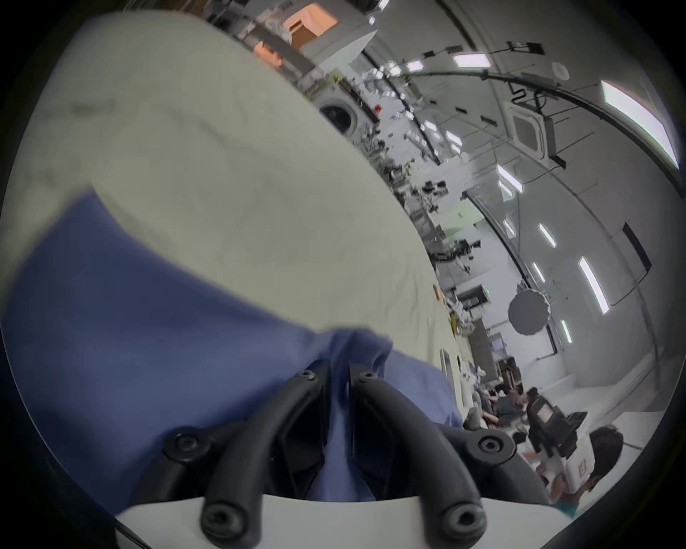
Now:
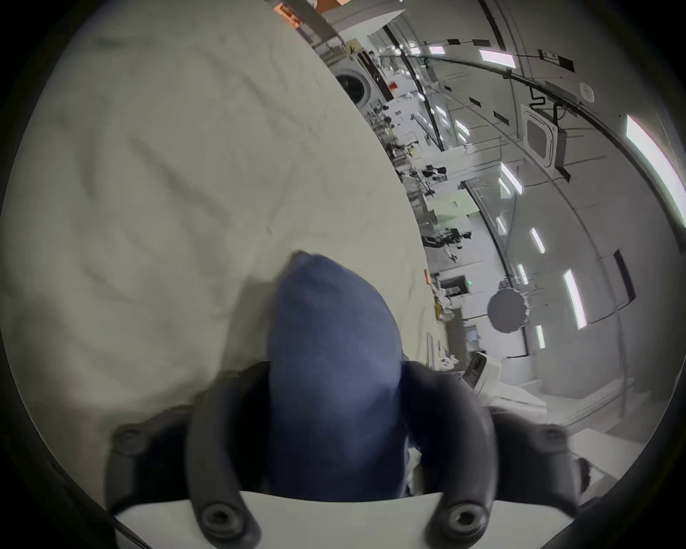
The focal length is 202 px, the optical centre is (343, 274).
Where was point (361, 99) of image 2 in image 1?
[349, 127]
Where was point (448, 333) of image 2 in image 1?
[472, 346]
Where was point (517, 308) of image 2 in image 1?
[538, 307]
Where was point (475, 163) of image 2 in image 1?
[472, 171]
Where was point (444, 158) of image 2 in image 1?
[442, 171]
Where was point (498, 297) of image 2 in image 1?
[517, 300]
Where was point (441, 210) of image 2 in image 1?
[447, 224]
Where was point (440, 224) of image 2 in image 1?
[448, 238]
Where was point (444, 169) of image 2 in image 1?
[443, 183]
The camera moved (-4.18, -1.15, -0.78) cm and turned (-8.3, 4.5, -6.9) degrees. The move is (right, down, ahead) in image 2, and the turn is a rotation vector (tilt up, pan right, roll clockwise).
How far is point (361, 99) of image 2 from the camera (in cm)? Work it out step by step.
In image 1: (349, 127)
Lens distortion: too large to triangulate
Estimated depth: about 144.3 cm
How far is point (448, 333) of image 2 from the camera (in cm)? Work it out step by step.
In image 1: (472, 346)
Lens distortion: too large to triangulate
Estimated depth: about 322.1 cm
